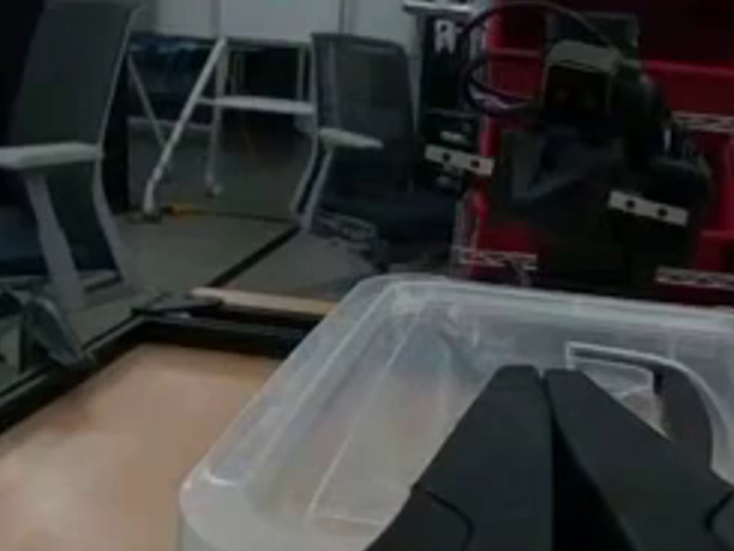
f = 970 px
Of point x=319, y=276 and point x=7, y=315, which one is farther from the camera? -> Point x=319, y=276
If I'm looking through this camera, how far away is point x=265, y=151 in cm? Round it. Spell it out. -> Five hundred twenty centimetres
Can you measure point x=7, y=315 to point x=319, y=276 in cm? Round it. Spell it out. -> One hundred seventy-nine centimetres
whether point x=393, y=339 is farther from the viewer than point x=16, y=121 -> No
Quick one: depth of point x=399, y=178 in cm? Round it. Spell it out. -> Three hundred twenty-three centimetres
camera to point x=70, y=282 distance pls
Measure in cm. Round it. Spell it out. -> Two hundred twelve centimetres
